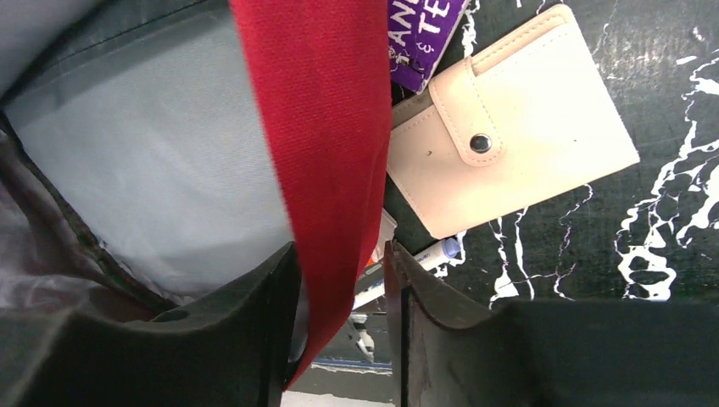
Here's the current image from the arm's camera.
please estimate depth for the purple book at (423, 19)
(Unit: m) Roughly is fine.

0.15

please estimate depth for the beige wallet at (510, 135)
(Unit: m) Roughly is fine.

0.17

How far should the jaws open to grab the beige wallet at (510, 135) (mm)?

102

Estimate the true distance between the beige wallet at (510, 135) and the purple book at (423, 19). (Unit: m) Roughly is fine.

0.06

